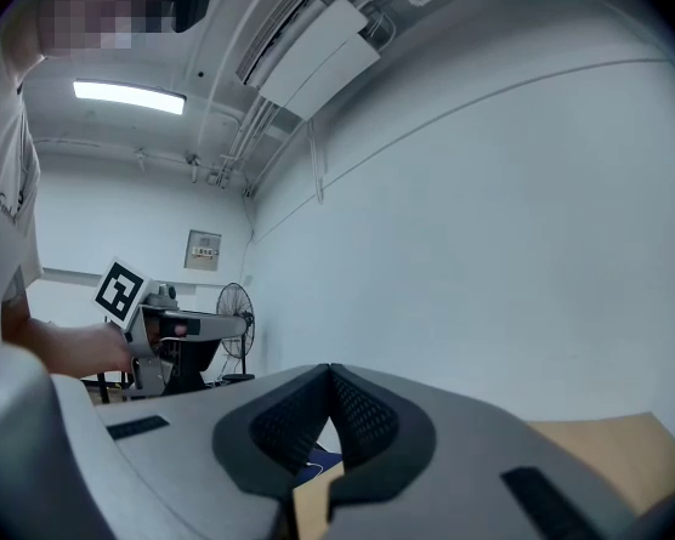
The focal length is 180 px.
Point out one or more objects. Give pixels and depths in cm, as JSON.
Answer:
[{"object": "framed notice", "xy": [200, 250], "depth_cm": 215.6}]

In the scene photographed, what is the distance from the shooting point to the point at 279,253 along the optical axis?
1.834 meters

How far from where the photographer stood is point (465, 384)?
56.8 cm

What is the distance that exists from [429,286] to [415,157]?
69.3 centimetres

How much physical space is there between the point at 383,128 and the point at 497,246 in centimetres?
103.5

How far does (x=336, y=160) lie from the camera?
1.357m

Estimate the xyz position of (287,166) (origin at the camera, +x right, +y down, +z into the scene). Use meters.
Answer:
(-0.613, -1.276, 2.034)

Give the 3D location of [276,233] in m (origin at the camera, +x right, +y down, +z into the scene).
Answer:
(-0.688, -0.412, 1.968)

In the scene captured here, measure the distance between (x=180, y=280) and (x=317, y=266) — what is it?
198.2 cm

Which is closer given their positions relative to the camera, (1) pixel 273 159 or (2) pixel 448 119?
(2) pixel 448 119

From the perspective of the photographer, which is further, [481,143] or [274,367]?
[274,367]

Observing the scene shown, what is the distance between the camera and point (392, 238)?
0.925 meters

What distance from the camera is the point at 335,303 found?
1.174 meters

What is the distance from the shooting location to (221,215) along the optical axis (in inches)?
95.06

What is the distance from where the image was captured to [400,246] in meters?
0.888

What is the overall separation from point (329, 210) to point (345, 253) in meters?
0.397

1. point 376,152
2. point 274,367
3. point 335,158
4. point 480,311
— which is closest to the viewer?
point 480,311

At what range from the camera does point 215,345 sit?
0.674ft
